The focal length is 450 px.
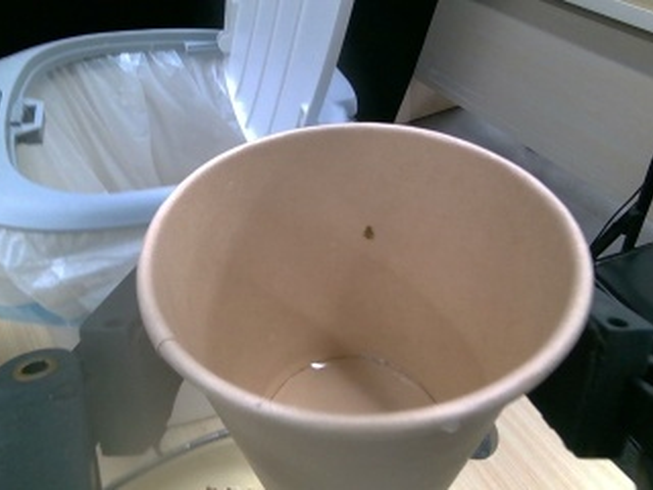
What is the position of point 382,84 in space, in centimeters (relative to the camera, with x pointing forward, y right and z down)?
(145.0, 18.0, -52.1)

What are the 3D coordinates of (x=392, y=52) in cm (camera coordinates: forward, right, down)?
(136.1, 20.0, -58.8)

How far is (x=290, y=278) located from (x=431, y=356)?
0.04m

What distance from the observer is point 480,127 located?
82.07 inches

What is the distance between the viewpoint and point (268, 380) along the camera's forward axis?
0.433 ft

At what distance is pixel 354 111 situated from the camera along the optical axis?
260 millimetres

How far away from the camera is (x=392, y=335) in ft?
0.46

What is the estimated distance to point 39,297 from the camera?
190 millimetres

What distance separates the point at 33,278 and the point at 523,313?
0.19 m

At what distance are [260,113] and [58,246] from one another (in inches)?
5.24

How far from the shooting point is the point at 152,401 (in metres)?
0.07

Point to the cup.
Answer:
(360, 307)

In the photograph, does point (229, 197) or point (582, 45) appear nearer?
point (229, 197)

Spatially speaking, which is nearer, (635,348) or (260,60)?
(635,348)

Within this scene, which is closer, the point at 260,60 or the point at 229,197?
the point at 229,197

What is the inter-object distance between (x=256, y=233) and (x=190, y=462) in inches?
7.28

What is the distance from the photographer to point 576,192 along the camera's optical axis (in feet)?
5.44

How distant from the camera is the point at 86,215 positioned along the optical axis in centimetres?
17.5
